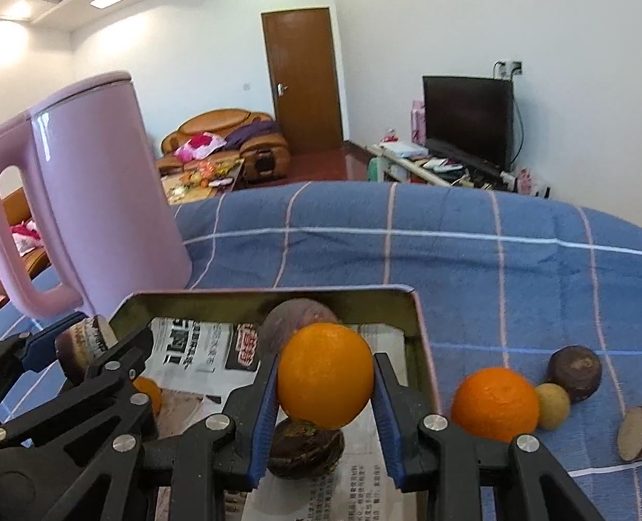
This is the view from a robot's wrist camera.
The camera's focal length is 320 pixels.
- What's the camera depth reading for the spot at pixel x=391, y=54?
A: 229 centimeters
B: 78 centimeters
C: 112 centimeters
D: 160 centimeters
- A
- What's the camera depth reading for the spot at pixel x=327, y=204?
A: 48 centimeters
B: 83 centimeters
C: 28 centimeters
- C
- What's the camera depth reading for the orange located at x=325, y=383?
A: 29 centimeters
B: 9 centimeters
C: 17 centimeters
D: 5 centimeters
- B
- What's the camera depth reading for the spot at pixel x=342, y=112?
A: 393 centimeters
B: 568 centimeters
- A
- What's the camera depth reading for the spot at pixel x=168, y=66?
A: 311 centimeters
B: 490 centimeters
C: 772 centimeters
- A
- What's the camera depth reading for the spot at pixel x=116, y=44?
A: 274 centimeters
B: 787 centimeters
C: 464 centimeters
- A
